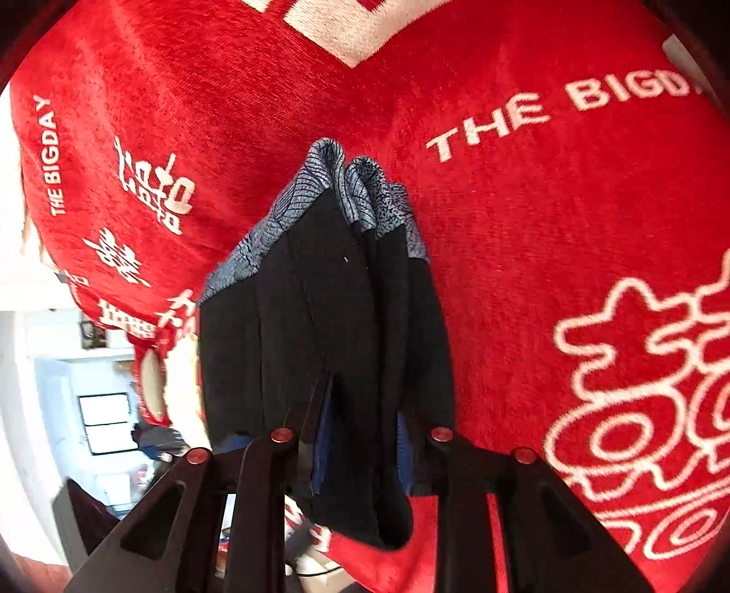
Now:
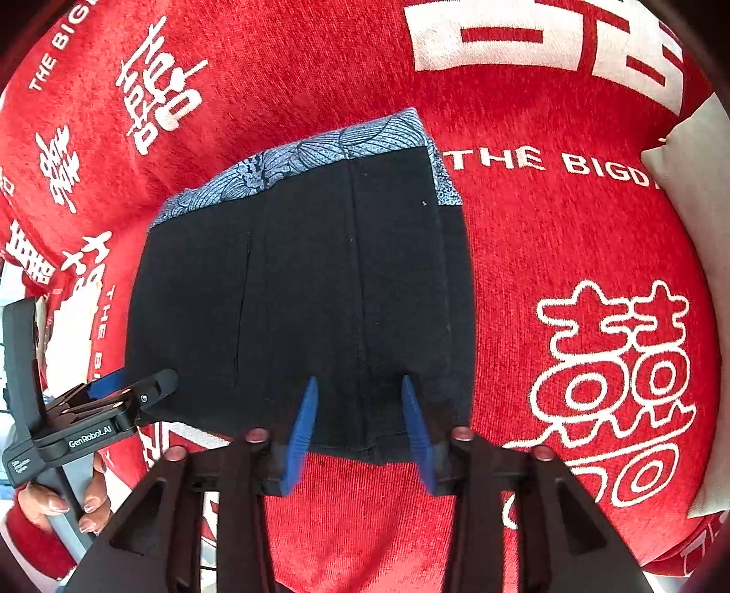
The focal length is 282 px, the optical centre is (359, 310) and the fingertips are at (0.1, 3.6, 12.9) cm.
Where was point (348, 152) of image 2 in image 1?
[282, 224]
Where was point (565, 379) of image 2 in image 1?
[592, 424]
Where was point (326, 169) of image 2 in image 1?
[277, 245]
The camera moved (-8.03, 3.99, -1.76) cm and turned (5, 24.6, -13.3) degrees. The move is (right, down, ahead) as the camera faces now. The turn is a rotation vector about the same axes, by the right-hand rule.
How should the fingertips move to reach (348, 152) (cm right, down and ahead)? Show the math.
Same point in image 1: (282, 224)
Lens distortion: large, but it mostly cancels out here
Corrected for the turn = (282, 224) rotated by (-5, -24.6, 13.3) degrees = (157, 200)
Disparity in x = 157 − 348 = -191 px
Pixels from centre = 157 − 359 = -202 px
Depth = (focal length × move right − pixels from centre × move ahead) ÷ disparity = (282 × (-8.03) − (-202) × (-1.76)) ÷ (-191) = (-2264.46 − 355.52) ÷ (-191) = -2619.98 ÷ (-191) = 13.7 cm
Right of the camera ≈ -0.6 cm
Down from the camera ≈ -8.7 cm
Offset = (right, down, depth) − fingertips = (-0.6, -8.7, 13.7) − (0.1, 3.6, 12.9) = (-0.7, -12.3, 0.8) cm
Would the fingertips close on that exact spot? no
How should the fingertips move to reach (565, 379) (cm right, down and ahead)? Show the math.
Same point in image 1: (592, 424)
Lens distortion: large, but it mostly cancels out here
Corrected for the turn = (592, 424) rotated by (-5, -24.6, 13.3) degrees = (413, 459)
Disparity in x = 413 − 565 = -152 px
Pixels from centre = 413 − 359 = 54 px
Depth = (focal length × move right − pixels from centre × move ahead) ÷ disparity = (282 × (-8.03) − 54 × (-1.76)) ÷ (-152) = (-2264.46 − (-95.04)) ÷ (-152) = -2169.42 ÷ (-152) = 14.3 cm
Right of the camera ≈ 13.4 cm
Down from the camera ≈ 4.4 cm
Offset = (right, down, depth) − fingertips = (13.4, 4.4, 14.3) − (0.1, 3.6, 12.9) = (13.3, 0.8, 1.4) cm
Would the fingertips close on that exact spot? no
